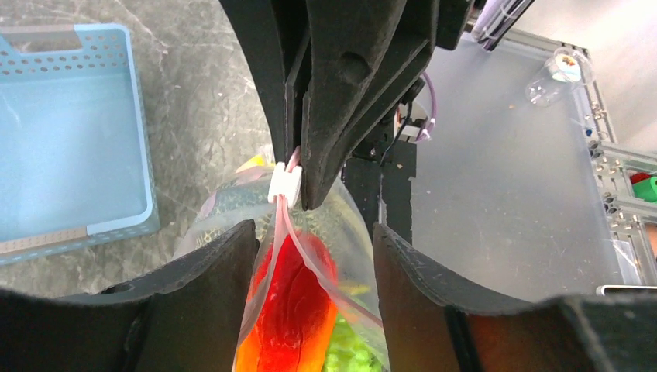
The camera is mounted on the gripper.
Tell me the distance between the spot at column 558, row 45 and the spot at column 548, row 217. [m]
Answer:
0.495 metres
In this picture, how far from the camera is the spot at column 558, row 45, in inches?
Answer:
31.9 inches
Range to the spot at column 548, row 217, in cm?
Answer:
58.3 centimetres
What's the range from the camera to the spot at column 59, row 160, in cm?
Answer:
44.8 centimetres
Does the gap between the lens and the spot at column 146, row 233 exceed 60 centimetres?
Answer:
no
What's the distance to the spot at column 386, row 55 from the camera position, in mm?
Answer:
110 millimetres
